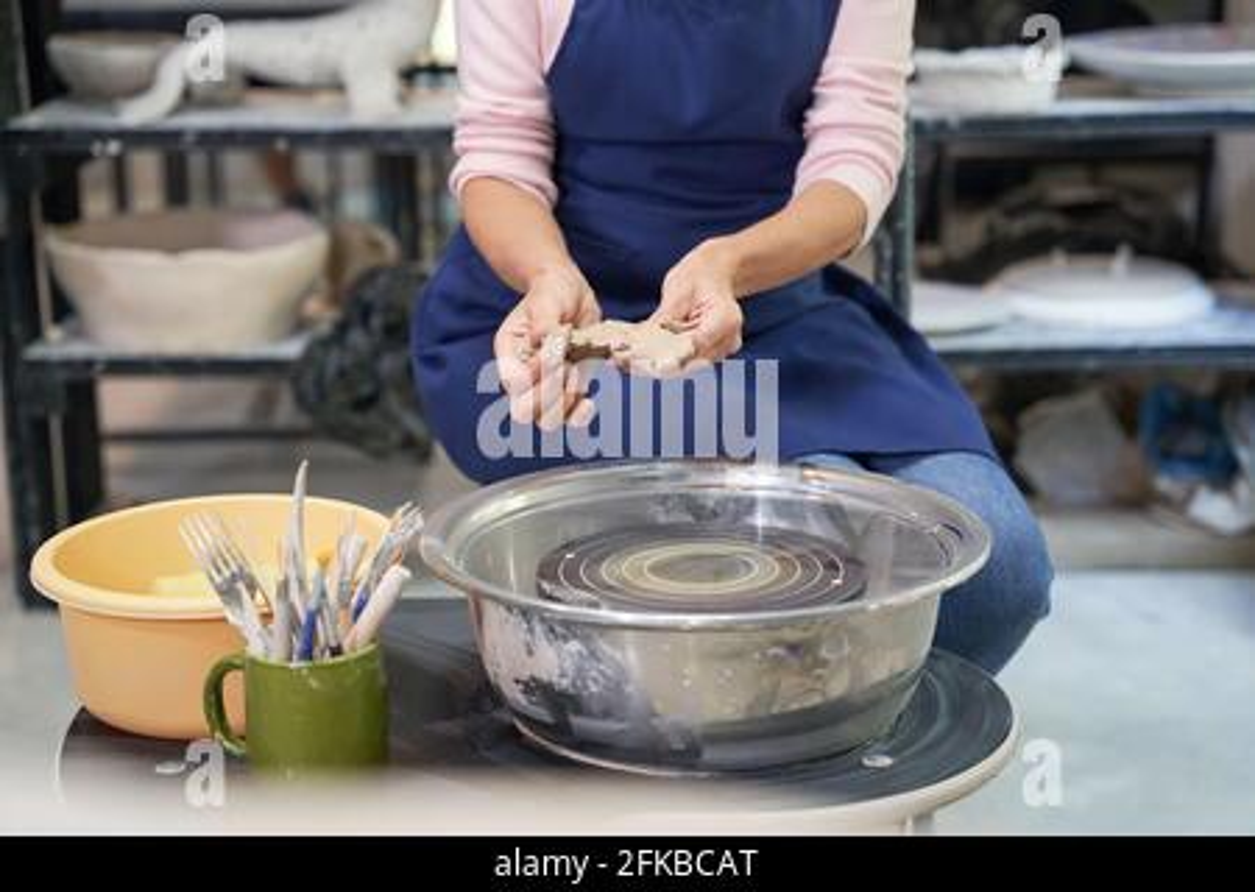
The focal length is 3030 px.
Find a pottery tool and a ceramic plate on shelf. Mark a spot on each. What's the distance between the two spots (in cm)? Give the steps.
Pottery tool: at (297, 542), depth ~ 210.8 cm
Ceramic plate on shelf: at (1105, 291), depth ~ 384.9 cm
Offset in the image plane ~ 87.8 cm
Depth offset = 384.9 - 210.8 = 174.1 cm
Distance = sqrt(offset in the image plane**2 + depth offset**2) = sqrt(87.8**2 + 174.1**2) = 195.0 cm
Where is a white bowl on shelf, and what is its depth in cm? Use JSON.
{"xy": [188, 277], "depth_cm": 373.0}
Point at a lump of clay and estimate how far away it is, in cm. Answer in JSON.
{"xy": [631, 347], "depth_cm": 226.4}
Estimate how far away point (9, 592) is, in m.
3.96
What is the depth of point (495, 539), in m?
2.25
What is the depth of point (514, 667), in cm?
207.8
